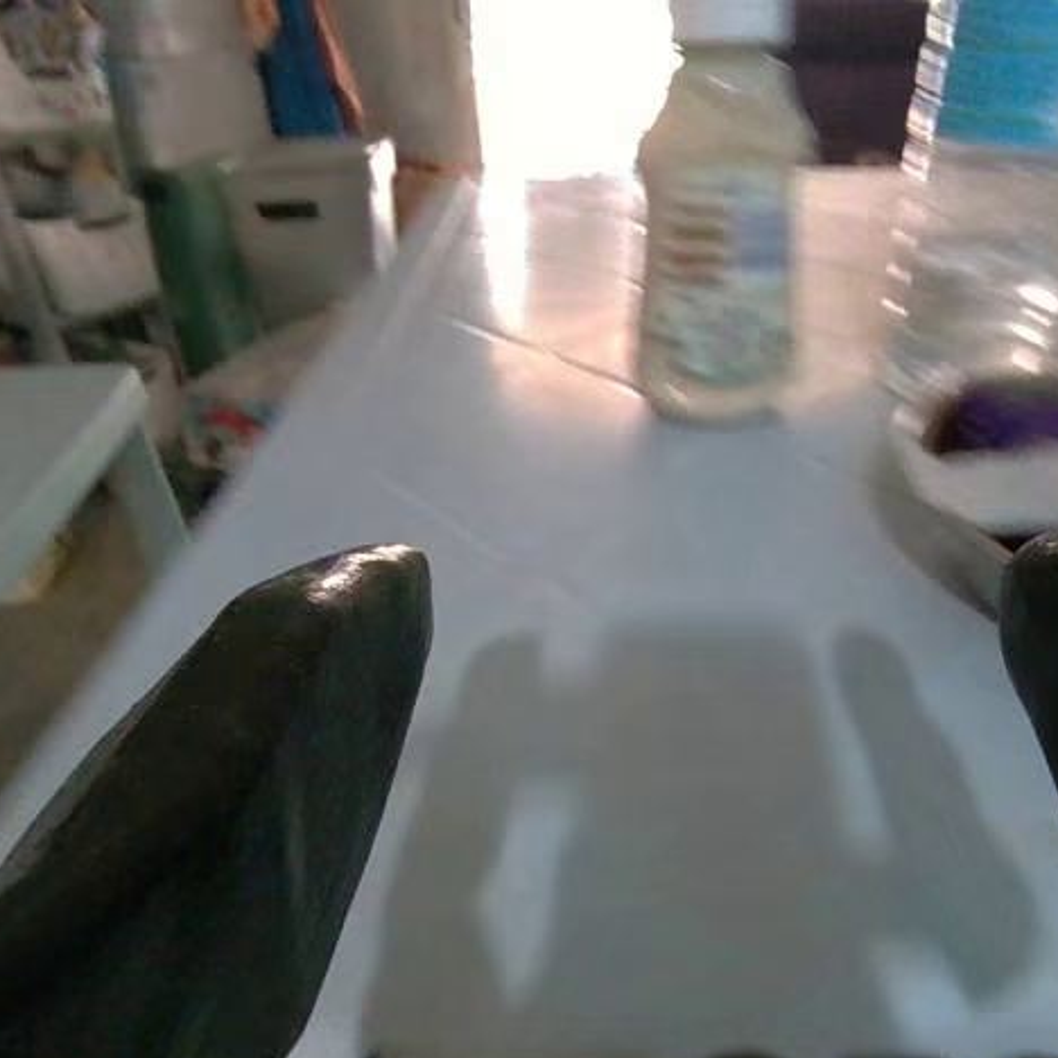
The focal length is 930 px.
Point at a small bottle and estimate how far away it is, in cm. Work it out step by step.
Pixel: (720, 252)
Edge pixels: (717, 422), (725, 49)
Size in pixels = sqrt((725 - 717)^2 + (422 - 49)^2) = 373 px
Actual size ≈ 11.6 cm
Distance = focal length * actual size / size in pixels = 930 * 11.6 / 373 = 28.9 cm
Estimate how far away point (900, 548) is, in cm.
25.8
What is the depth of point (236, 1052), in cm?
6.4
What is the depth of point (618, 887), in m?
0.162
